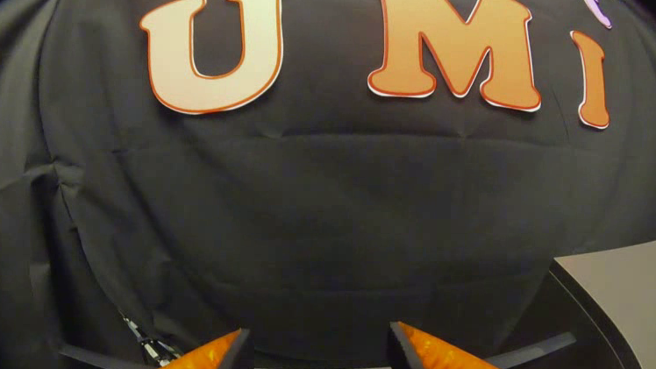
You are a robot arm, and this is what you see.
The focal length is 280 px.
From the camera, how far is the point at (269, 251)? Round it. 56cm
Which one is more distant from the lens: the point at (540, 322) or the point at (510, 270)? The point at (510, 270)
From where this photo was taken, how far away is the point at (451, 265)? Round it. 56cm
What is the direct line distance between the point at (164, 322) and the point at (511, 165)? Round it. 99cm
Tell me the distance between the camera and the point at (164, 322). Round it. 61cm
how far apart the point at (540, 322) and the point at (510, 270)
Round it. 45cm
